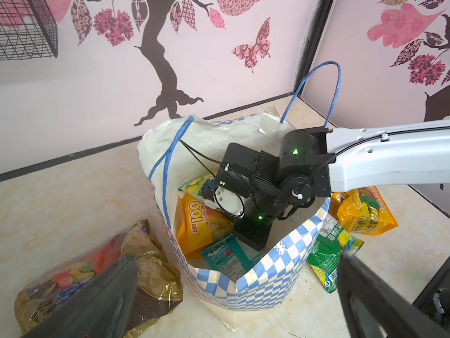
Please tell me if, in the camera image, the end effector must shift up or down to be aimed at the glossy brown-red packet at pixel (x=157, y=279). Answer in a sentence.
Per the wrist feed, pointing the jaws at the glossy brown-red packet at pixel (x=157, y=279) needs a move down.
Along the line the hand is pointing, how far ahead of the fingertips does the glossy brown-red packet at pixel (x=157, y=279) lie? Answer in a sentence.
The remaining forward travel before the fingers are even with the glossy brown-red packet at pixel (x=157, y=279) is 6.6 inches.
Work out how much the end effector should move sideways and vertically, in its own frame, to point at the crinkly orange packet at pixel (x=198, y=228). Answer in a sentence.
To line the gripper up with the crinkly orange packet at pixel (x=198, y=228) in its own frame, it should move 3.1 inches left and 10.3 inches down.
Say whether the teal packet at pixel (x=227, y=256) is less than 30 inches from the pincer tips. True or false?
True
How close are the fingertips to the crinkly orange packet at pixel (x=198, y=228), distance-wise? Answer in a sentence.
The gap between the jaw tips and the crinkly orange packet at pixel (x=198, y=228) is about 15.1 inches.
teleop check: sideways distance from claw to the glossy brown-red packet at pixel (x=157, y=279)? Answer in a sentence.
In the left-right direction, the glossy brown-red packet at pixel (x=157, y=279) is displaced from the claw by 5.4 inches left.
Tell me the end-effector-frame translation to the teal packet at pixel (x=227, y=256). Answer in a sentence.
Using the gripper's own axes, the move from the fingertips to the teal packet at pixel (x=227, y=256) is 0.5 inches left, 11.9 inches down and 9.2 inches forward.
